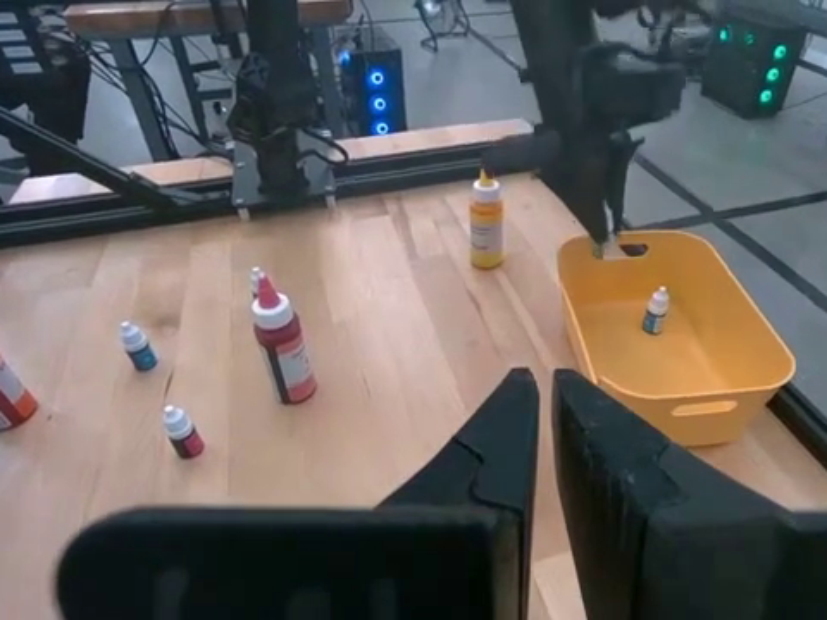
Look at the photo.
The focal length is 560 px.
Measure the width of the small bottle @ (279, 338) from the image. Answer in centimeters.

3.1 centimetres

